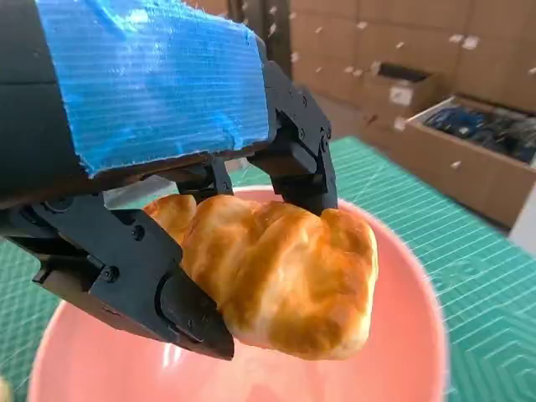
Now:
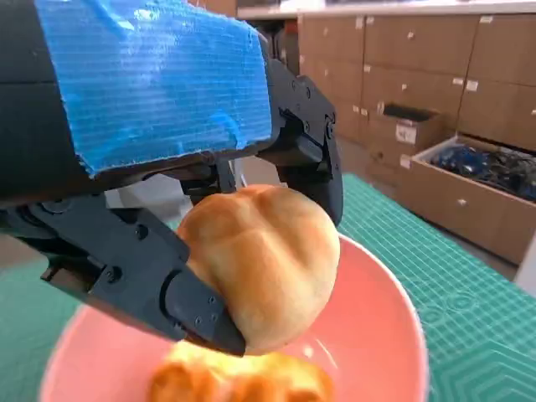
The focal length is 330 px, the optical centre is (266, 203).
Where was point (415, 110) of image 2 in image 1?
[411, 70]
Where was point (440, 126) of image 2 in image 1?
[436, 86]
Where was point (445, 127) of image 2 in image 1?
[441, 88]
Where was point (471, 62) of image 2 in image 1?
[470, 17]
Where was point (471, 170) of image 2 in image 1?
[465, 132]
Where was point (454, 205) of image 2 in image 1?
[448, 168]
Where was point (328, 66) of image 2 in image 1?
[321, 23]
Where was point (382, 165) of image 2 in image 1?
[376, 127]
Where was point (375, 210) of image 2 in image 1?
[378, 175]
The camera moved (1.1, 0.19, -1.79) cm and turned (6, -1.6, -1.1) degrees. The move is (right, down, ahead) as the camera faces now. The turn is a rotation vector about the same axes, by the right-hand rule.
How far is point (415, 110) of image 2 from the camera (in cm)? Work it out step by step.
Same point in image 1: (411, 70)
Lens distortion: small
With the camera's turn undone = (411, 70) rotated by (-6, 1.6, 1.1) degrees = (419, 110)
Shift in x = 419 - 415 = 4 px, too small to triangulate
Estimated depth ≈ 192.5 cm
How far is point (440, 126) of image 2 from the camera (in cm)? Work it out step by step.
Same point in image 1: (436, 86)
Lens distortion: small
With the camera's turn undone = (436, 86) rotated by (-6, 1.6, 1.1) degrees = (444, 126)
Shift in x = 444 - 440 = 4 px, too small to triangulate
Estimated depth ≈ 183.4 cm
